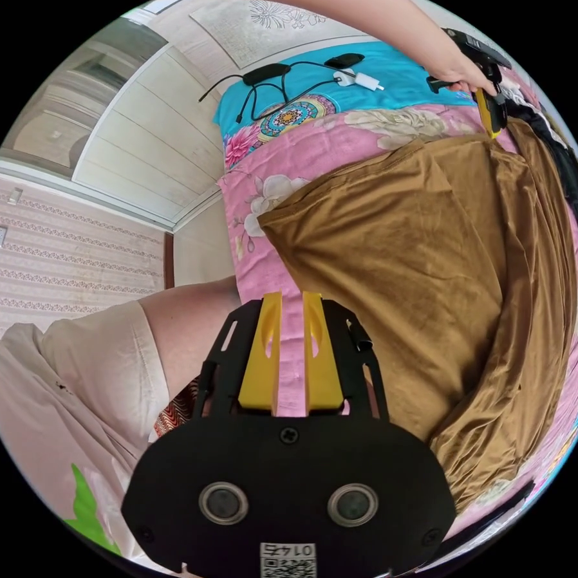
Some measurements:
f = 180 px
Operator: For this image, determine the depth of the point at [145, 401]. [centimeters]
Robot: Approximately 19.3 centimetres.
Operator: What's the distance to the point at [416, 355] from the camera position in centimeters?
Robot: Approximately 16.1 centimetres.
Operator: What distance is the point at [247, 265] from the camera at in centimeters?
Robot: Approximately 28.0 centimetres.
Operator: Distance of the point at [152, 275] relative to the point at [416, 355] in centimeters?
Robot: Approximately 153.3 centimetres.
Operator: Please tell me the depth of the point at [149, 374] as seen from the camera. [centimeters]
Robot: Approximately 20.1 centimetres.
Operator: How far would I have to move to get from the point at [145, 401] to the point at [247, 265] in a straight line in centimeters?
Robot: Approximately 27.8 centimetres.
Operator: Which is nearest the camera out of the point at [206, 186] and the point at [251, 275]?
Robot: The point at [251, 275].
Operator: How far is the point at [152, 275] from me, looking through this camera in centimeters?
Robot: Approximately 113.5 centimetres.
